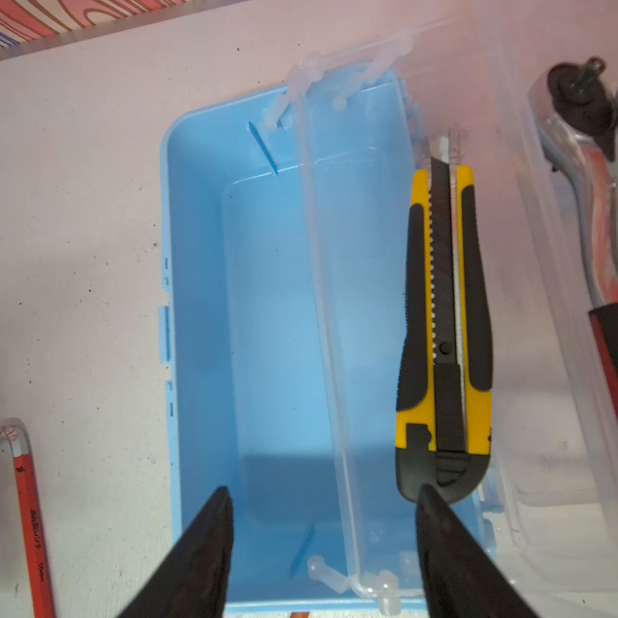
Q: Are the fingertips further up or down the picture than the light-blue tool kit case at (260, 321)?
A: down
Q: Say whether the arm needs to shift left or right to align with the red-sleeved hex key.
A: left
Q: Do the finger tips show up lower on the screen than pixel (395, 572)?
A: no
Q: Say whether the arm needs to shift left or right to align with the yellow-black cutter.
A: right
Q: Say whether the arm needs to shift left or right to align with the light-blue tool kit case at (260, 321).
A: left
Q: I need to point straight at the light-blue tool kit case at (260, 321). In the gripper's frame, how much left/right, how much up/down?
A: 41mm to the left and 40mm down
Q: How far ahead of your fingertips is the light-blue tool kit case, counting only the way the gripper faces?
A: 172mm
